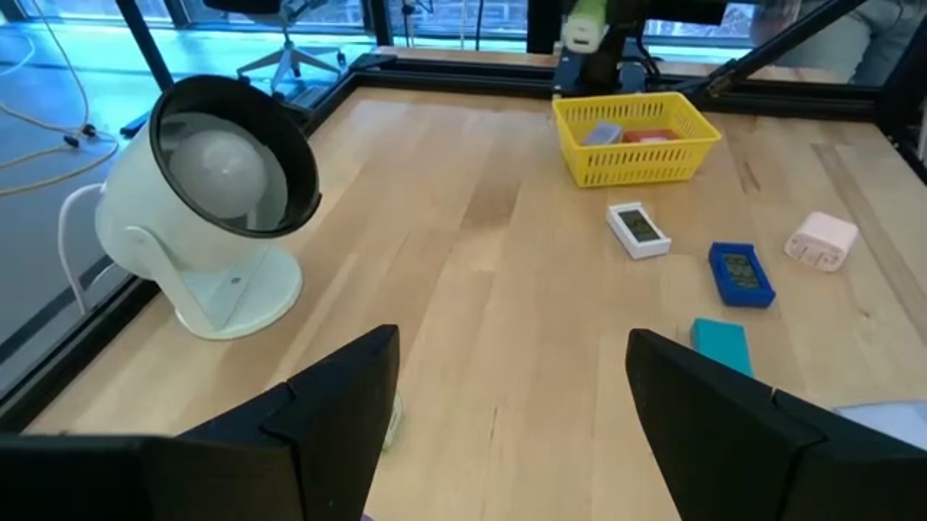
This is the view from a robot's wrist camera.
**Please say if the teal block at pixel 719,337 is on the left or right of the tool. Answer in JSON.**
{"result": "right"}

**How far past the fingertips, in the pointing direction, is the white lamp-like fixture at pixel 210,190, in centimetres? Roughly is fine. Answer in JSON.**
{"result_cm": 20}

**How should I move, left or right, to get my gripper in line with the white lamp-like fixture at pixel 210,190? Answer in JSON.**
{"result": "left"}

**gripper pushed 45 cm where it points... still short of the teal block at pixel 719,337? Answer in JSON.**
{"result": false}

